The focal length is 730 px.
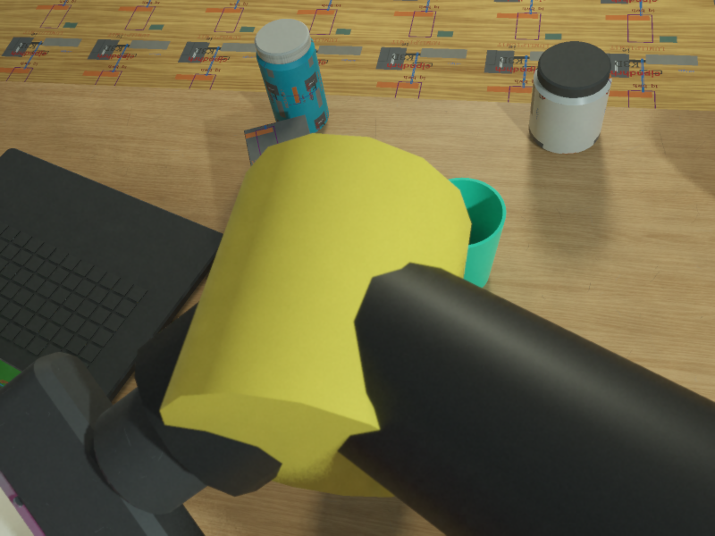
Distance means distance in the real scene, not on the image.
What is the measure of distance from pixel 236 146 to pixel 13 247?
27.6 centimetres

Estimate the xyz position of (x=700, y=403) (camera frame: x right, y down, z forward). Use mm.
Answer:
(98, 39, 207)

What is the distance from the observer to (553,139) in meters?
0.787

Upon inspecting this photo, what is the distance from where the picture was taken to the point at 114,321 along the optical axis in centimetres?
74.3

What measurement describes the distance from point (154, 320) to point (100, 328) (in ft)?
0.185

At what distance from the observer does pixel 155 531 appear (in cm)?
31.0

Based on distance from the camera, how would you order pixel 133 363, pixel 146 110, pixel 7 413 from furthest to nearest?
pixel 146 110 → pixel 133 363 → pixel 7 413

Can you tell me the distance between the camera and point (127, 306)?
0.751 m

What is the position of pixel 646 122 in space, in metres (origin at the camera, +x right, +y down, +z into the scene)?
(0.325, -0.163, 0.816)

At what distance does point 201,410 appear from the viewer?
0.834 feet

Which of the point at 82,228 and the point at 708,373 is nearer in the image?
the point at 708,373

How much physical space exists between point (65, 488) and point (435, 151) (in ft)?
1.990

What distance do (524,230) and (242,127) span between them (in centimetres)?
36.8

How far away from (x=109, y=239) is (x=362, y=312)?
62.3 cm

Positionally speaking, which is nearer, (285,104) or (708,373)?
(708,373)

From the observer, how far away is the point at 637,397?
0.205 m

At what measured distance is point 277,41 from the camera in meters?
0.776

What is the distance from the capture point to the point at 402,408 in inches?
8.97

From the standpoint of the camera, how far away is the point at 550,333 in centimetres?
23.1

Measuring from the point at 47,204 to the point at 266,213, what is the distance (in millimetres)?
658

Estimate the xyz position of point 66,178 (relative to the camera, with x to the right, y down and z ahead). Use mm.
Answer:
(-347, -107, 866)

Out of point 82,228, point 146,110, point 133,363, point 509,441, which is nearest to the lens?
point 509,441
